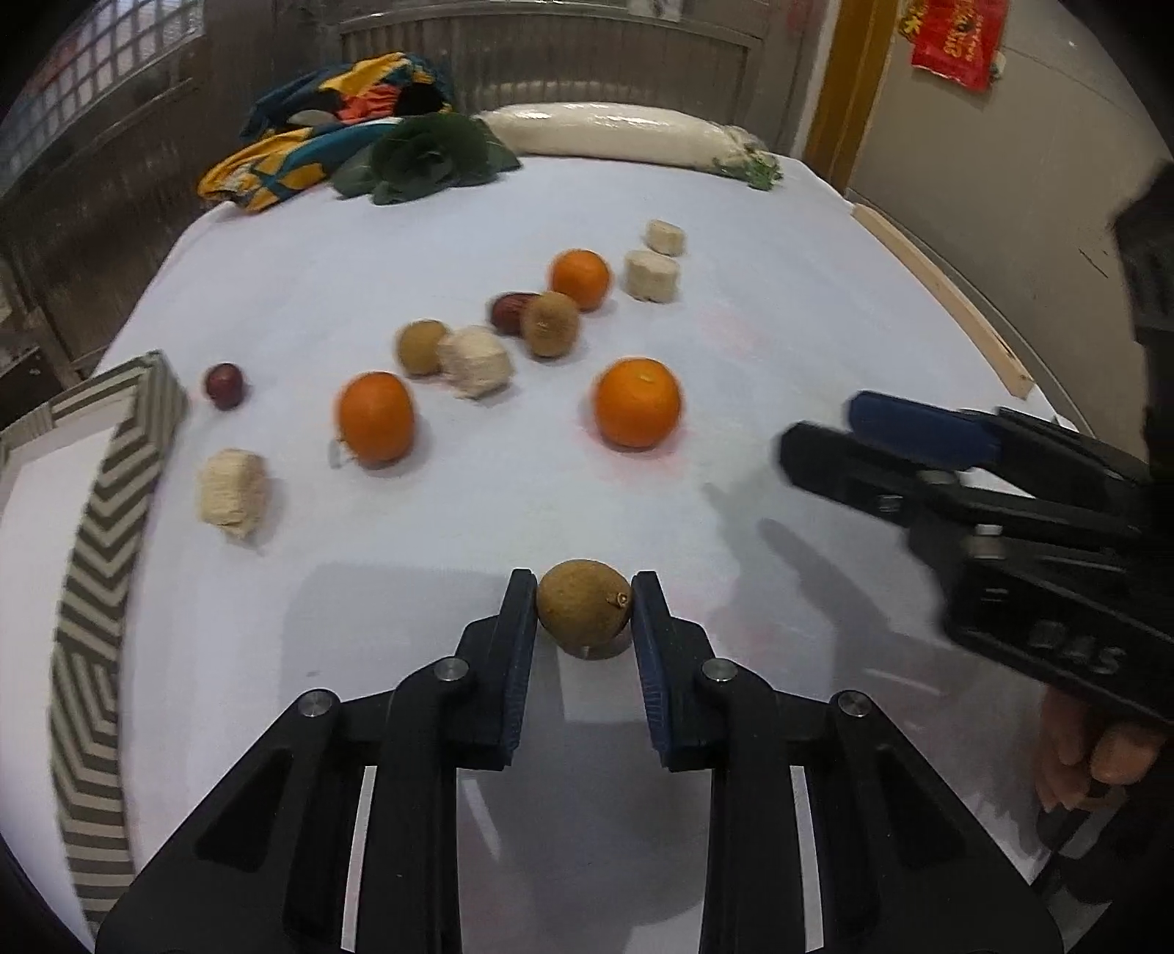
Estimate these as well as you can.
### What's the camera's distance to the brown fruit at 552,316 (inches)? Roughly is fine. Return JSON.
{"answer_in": 7}

